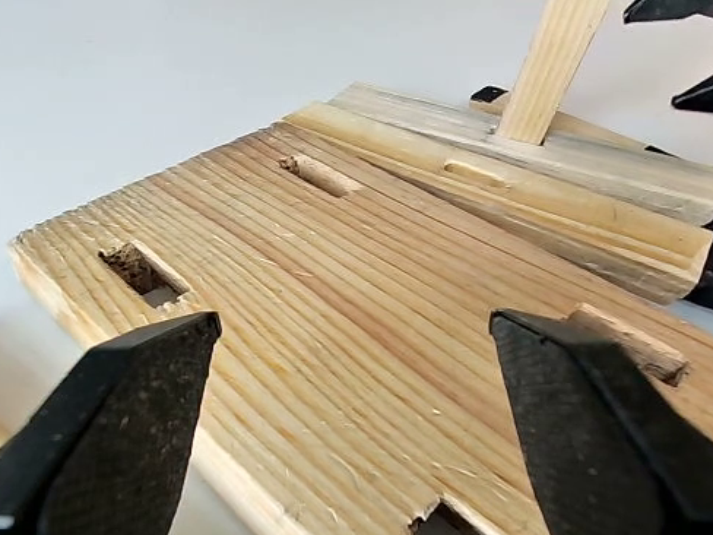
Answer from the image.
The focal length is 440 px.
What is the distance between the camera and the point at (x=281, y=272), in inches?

Around 6.2 in.

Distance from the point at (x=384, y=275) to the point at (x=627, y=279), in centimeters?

Straight line: 10.3 cm.

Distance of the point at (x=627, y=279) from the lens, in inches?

I'd estimate 7.3 in.

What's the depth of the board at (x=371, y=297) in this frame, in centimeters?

15.2 cm.

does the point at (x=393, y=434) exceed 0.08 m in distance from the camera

Yes.

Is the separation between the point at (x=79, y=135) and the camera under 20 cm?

No.

